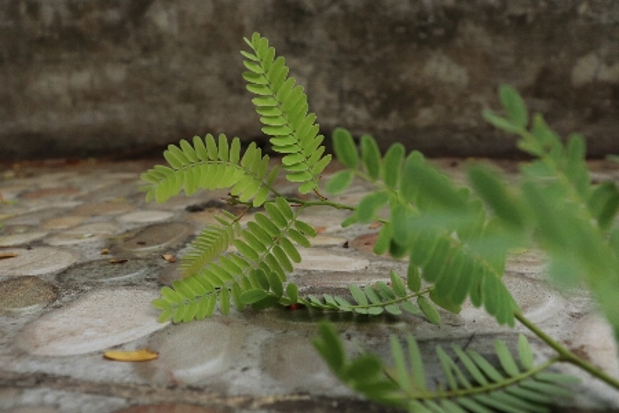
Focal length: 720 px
- Please, the length of the green compound leaf @ 285,114?
- about 3.1 inches
- How long is the dry fallen leaf @ 131,355, as best you can tell?
- about 1.1 inches
- the depth at the green compound leaf @ 285,114?
- about 13.7 inches
